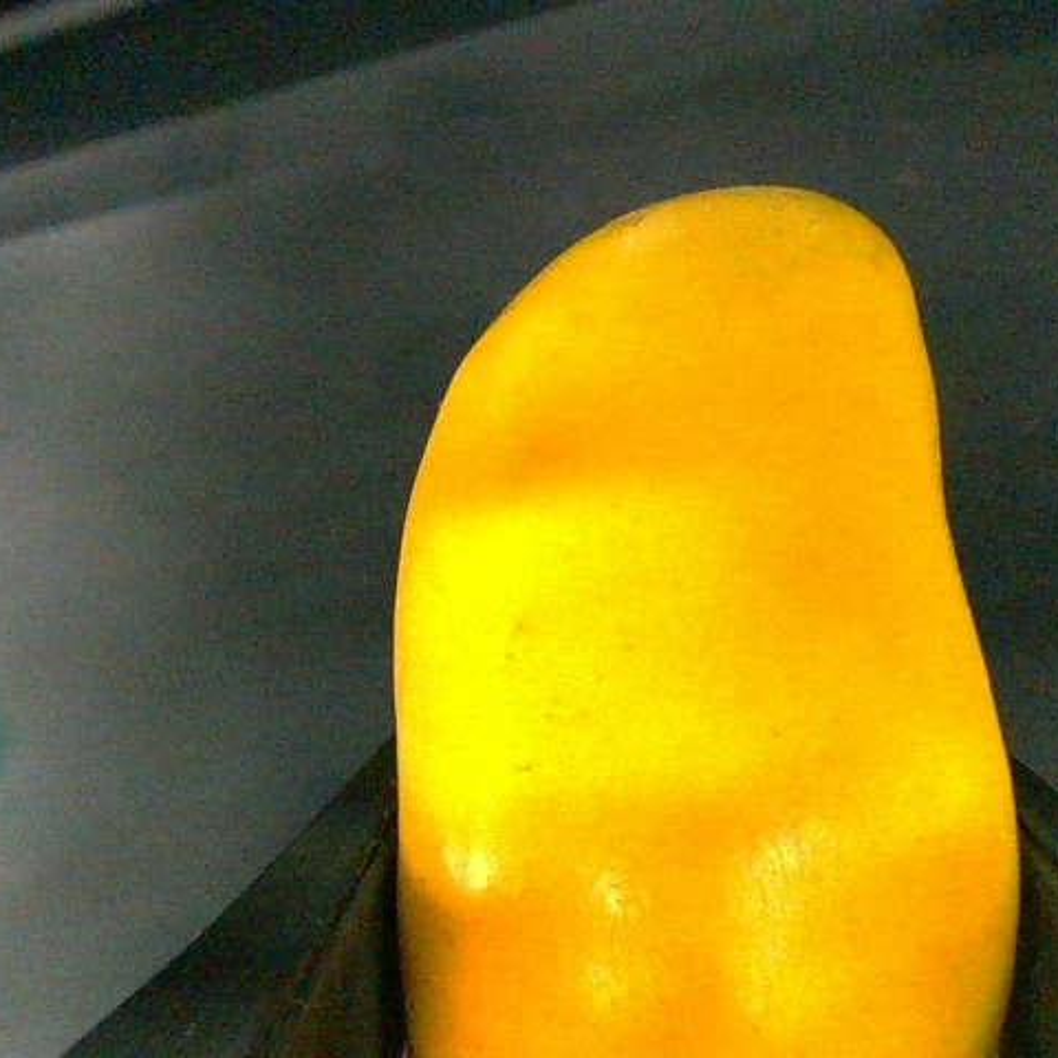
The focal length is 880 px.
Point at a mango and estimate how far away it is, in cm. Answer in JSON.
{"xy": [708, 799], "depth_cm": 6.8}
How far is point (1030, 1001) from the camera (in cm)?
7.6
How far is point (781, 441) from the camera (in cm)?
7.6
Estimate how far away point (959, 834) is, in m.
0.07
